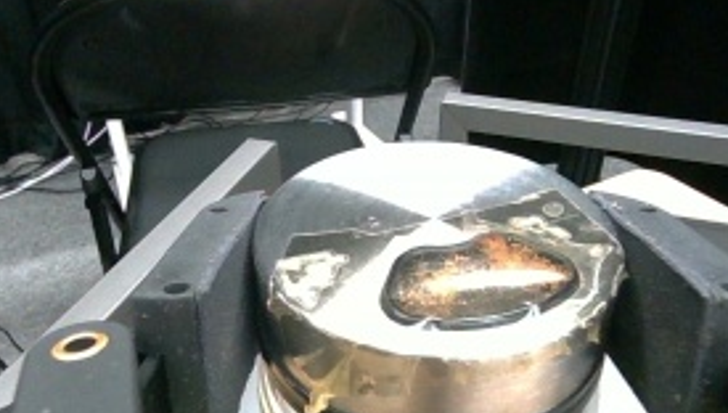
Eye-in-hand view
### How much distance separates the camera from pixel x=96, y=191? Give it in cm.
81.8 centimetres

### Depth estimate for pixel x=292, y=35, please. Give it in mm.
710 millimetres

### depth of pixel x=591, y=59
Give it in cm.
124.7 centimetres

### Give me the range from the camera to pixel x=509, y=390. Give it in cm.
7.4 centimetres

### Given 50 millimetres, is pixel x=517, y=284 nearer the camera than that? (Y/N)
N

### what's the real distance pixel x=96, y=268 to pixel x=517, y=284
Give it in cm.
156.4 centimetres

